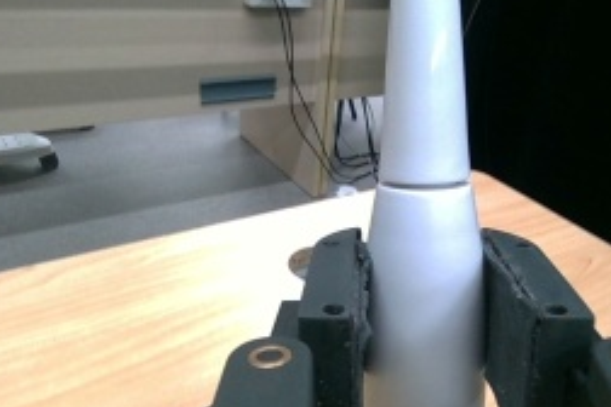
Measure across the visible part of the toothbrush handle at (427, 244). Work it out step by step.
Real size ≈ 2.0 cm
Edges: (369, 244), (481, 244)
Size in pixels = 481 - 369 = 112 px
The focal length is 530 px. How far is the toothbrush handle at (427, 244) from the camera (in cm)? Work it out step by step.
Distance = focal length · real size / size in pixels = 530 · 2.0 / 112 = 9.5 cm
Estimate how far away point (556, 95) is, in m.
0.984
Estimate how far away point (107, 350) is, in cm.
29.8
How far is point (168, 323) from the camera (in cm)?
32.2
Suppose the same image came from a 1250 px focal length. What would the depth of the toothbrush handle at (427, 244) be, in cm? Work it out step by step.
Distance = focal length · real size / size in pixels = 1250 · 2.0 / 112 = 22.3 cm
